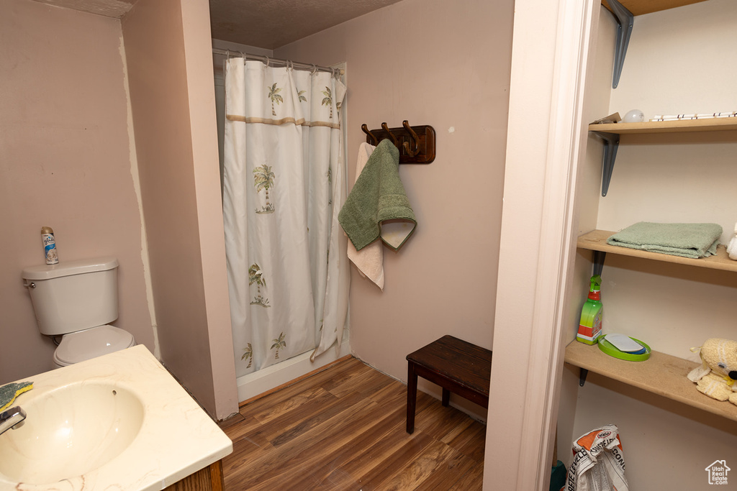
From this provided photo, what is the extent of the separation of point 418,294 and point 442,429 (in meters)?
0.69

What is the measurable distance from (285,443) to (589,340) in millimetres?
1408

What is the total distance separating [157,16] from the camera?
1.74 meters

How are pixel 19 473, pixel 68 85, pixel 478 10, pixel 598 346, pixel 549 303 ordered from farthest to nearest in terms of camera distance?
pixel 68 85 > pixel 478 10 > pixel 598 346 > pixel 549 303 > pixel 19 473

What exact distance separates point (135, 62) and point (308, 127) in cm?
100

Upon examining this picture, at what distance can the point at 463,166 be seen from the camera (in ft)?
5.84

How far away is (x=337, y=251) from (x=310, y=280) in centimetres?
25

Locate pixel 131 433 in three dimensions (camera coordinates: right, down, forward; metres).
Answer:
(-0.51, 0.41, 0.82)

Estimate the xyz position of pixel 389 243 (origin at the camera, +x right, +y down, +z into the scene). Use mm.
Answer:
(113, -12, 2078)

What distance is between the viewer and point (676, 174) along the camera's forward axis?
3.92ft

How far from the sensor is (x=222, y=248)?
6.04 feet

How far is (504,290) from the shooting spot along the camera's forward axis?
1149 mm

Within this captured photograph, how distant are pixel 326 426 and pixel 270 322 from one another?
65 centimetres

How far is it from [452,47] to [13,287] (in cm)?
254

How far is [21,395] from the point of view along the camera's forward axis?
2.77ft

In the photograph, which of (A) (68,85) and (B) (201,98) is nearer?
(B) (201,98)

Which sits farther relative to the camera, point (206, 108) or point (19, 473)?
point (206, 108)

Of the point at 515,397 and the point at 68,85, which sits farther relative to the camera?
the point at 68,85

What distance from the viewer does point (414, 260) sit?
2086mm

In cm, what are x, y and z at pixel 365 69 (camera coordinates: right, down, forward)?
(-2, -100, 214)

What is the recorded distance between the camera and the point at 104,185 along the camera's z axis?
2205 mm

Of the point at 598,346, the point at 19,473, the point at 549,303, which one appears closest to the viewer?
the point at 19,473

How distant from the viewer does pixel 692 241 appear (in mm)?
1006
